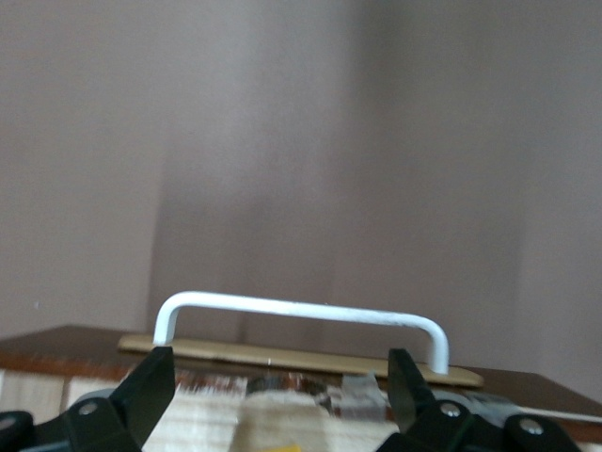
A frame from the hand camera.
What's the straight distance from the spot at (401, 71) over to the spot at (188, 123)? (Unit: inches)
8.3 inches.

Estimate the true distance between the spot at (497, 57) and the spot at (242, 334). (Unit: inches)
14.2 inches.

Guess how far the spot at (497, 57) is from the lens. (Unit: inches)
13.6 inches.

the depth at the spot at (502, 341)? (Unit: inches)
13.5 inches.

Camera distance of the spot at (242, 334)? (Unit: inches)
13.8 inches.

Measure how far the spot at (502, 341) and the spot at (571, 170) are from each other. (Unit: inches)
6.8 inches.

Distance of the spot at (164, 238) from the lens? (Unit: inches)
13.9 inches.

